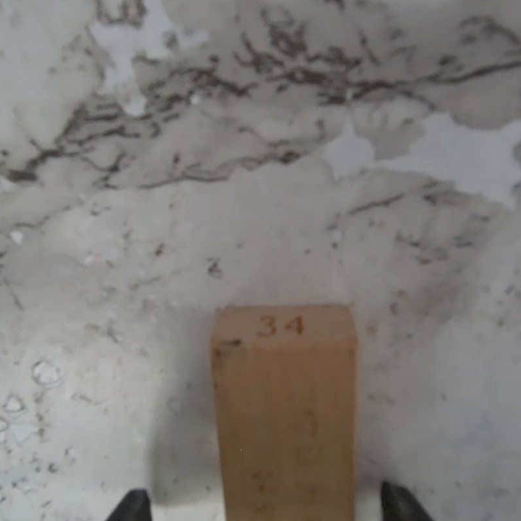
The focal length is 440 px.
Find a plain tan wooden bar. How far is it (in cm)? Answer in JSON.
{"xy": [283, 351], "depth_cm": 7.2}
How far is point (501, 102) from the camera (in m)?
0.07
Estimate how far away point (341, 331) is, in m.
0.07
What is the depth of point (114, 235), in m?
0.08
